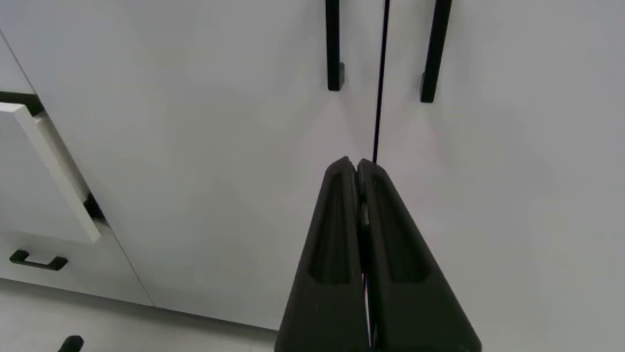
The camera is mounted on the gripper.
Estimate how far from the lens the cupboard doors at pixel <194, 111> is. Use cm. 38.5
how far away is pixel <432, 128> from the camera in this shot
Use cm. 32.5
Report the point-to-point distance between pixel <167, 279> and pixel <218, 38>. Use cm. 44.1
